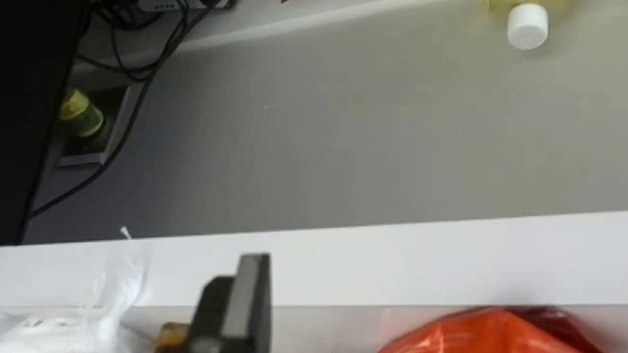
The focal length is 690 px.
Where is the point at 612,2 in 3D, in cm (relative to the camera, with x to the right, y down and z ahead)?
(25.1, -14.6, 58.3)

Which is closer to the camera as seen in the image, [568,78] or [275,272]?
[275,272]

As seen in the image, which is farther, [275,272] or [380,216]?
[380,216]

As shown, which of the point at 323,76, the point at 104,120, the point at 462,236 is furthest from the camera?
the point at 104,120

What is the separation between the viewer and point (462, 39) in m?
0.637

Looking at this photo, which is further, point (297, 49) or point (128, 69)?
point (128, 69)

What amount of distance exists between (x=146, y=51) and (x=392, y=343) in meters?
0.604

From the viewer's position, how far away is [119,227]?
28.25 inches

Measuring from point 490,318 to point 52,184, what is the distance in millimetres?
649

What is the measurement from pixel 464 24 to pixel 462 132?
0.120 m

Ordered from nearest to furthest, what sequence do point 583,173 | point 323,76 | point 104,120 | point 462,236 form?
point 462,236, point 583,173, point 323,76, point 104,120

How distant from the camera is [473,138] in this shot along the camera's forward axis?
577mm

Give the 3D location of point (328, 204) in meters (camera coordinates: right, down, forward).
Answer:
(0.013, 0.025, 0.612)

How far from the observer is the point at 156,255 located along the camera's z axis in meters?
0.367

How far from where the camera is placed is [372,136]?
0.629 meters

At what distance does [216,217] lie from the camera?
0.665 metres

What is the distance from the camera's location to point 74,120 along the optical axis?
78.1 centimetres

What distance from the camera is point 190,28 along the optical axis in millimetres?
801

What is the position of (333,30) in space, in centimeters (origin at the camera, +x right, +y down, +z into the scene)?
(2.1, -15.0, 72.1)

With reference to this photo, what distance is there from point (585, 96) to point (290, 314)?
0.346 meters

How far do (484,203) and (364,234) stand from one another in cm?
25.3

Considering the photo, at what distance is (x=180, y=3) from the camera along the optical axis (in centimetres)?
78.3

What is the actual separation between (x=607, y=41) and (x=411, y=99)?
169 mm
